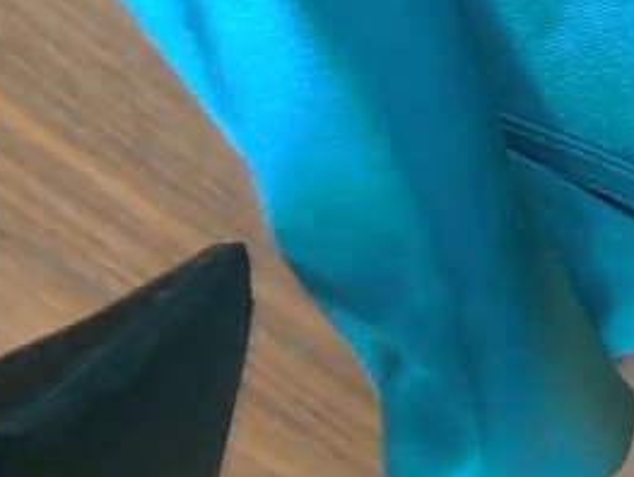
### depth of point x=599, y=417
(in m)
0.157 metres.

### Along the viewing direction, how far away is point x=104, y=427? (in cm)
10.2 centimetres.

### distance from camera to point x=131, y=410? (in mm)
108 millimetres.

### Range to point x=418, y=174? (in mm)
134 millimetres.

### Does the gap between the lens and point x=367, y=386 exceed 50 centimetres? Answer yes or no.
No.

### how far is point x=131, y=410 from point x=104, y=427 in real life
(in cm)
0.6 centimetres.

